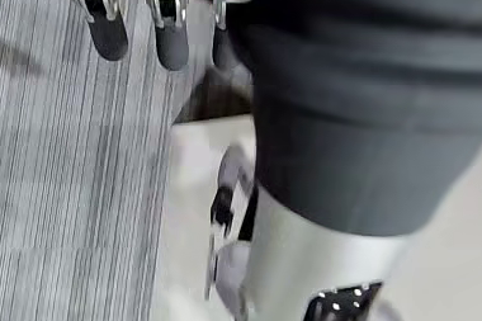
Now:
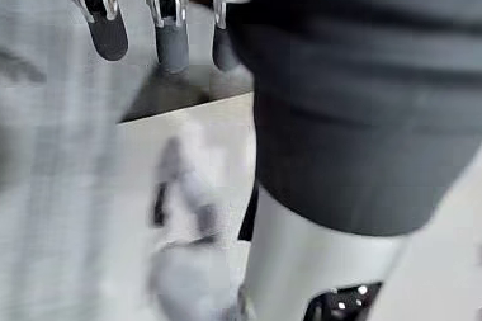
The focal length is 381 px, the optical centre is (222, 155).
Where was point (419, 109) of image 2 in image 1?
on the gripper
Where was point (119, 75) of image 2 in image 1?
[174, 75]
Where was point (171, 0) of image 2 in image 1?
on the gripper
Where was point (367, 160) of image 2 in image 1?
on the gripper
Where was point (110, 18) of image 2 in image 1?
on the gripper
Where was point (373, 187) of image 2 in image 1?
on the gripper
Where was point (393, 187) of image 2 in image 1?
on the gripper
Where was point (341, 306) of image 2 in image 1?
on the gripper
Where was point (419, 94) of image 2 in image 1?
on the gripper
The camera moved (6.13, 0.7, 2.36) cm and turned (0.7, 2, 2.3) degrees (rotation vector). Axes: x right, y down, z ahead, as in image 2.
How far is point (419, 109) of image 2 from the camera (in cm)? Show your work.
In image 1: it moves with the camera, so can't triangulate
Estimated depth ~ 5.5 cm
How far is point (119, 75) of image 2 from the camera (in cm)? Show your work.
In image 1: (174, 75)
Lens distortion: small
Without the rotation = (174, 75) rotated by (-0.7, -2, -2.3) degrees = (157, 82)
Shift in x = 157 - 119 = 38 px
Pixels from centre = 157 - 222 = -65 px
Depth = (focal length * move right - pixels from centre * move ahead) / shift = (381 * 6.13 - (-65) * 2.36) / 38 = (2335.53 - (-153.4)) / 38 = 2488.93 / 38 = 65.5 cm
